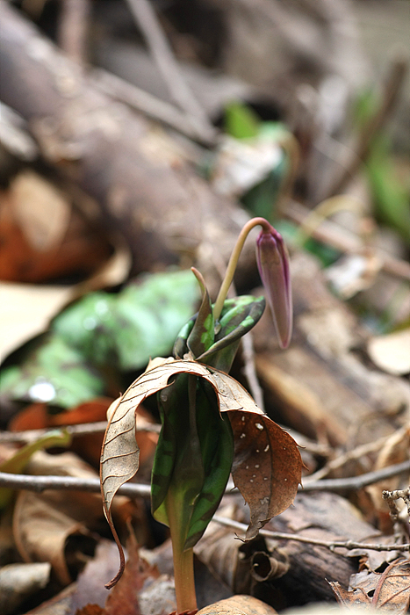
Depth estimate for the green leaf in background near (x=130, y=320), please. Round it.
~26 centimetres
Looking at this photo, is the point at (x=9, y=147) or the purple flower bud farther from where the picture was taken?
the point at (x=9, y=147)
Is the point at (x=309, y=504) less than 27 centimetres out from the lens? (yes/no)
yes
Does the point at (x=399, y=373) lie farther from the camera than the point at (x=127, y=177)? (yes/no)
no
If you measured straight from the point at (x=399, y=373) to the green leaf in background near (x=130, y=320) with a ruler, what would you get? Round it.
~10 centimetres
